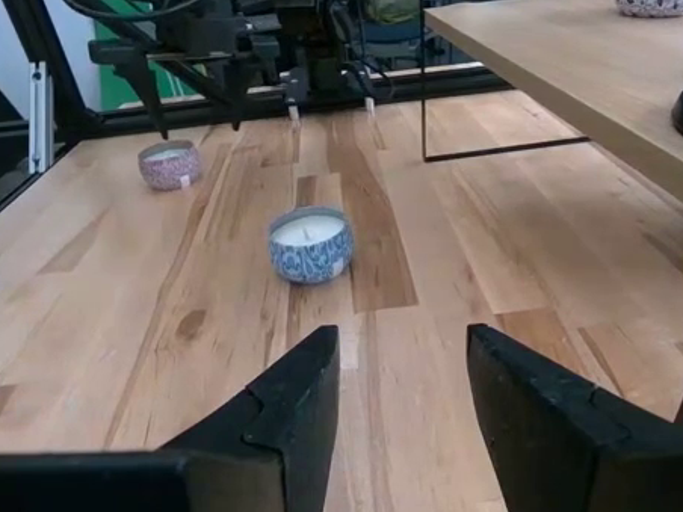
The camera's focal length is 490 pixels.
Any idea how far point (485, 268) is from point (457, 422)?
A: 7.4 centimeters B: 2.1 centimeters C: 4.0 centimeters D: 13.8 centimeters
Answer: D: 13.8 centimeters
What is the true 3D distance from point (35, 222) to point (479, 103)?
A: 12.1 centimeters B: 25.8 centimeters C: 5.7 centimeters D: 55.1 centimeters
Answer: D: 55.1 centimeters
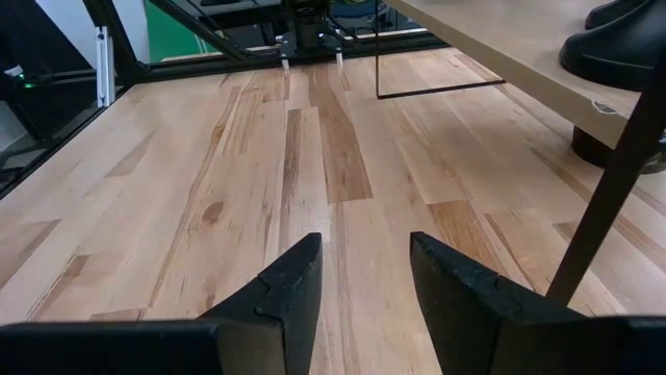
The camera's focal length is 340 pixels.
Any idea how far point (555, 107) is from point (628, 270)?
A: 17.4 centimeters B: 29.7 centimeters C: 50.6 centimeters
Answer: A: 17.4 centimeters
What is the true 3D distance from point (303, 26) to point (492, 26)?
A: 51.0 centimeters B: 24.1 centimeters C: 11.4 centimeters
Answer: A: 51.0 centimeters
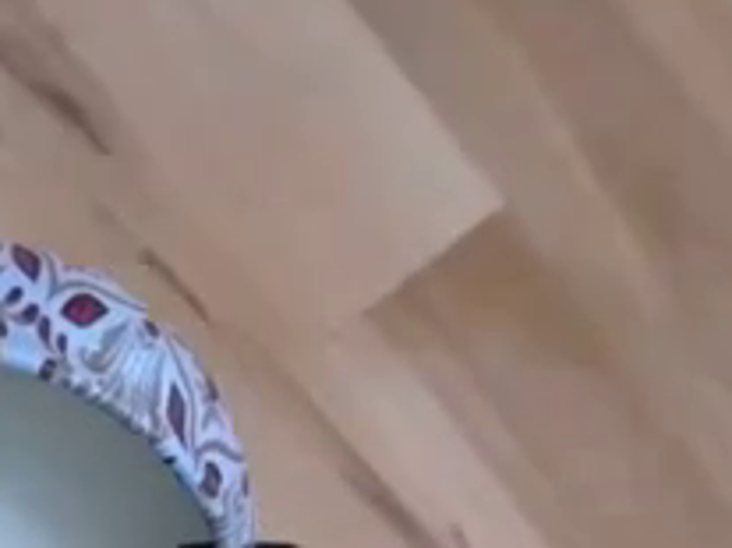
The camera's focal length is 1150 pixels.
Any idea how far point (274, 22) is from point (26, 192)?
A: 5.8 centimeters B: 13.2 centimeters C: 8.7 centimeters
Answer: A: 5.8 centimeters
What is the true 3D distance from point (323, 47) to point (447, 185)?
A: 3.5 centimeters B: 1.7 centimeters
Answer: A: 3.5 centimeters
